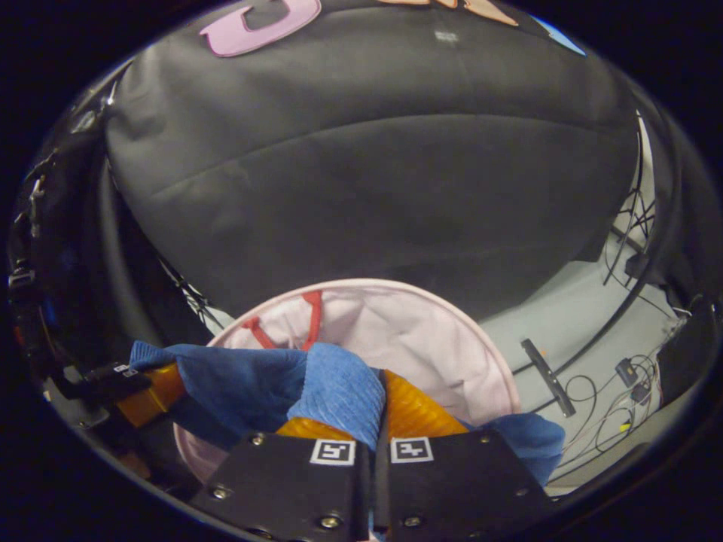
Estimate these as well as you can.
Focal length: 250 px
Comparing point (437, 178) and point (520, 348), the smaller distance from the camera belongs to point (437, 178).
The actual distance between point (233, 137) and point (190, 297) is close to 0.50 metres.
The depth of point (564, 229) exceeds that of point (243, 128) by 0.17 metres.
